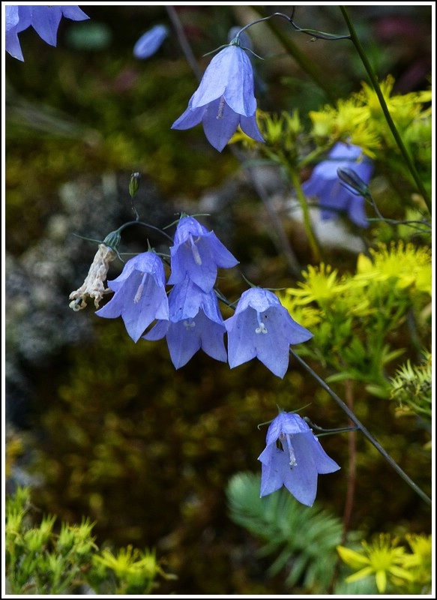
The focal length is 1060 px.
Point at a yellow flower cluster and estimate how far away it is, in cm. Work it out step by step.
Position in the image: (372, 121)
Endpoints: (312, 122), (429, 119)
Size in the image = √((429 − 312)² + (122 − 119)²) = 117 px
Actual size ≈ 2.9 cm
Depth = focal length × actual size / size in the image = 1060 × 2.9 / 117 = 26.3 cm
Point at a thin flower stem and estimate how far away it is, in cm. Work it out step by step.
Position in the image: (386, 108)
Endpoints: (341, 6), (429, 213)
Size in the image = √((429 − 341)² + (213 − 6)²) = 225 px
Actual size ≈ 4.7 cm
Depth = focal length × actual size / size in the image = 1060 × 4.7 / 225 = 22.1 cm
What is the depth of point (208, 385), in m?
0.331
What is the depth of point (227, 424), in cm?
31.9
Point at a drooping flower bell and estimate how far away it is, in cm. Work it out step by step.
Position in the image: (224, 99)
Endpoints: (211, 145), (239, 45)
Size in the image = √((239 − 211)² + (145 − 45)²) = 104 px
Actual size ≈ 2.1 cm
Depth = focal length × actual size / size in the image = 1060 × 2.1 / 104 = 21.4 cm
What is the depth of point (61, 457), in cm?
32.1
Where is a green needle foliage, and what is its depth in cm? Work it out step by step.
Position in the image: (288, 532)
Endpoints: (231, 478), (331, 574)
Size in the image = √((331 − 231)² + (574 − 478)²) = 139 px
Actual size ≈ 3.7 cm
Depth = focal length × actual size / size in the image = 1060 × 3.7 / 139 = 28.2 cm
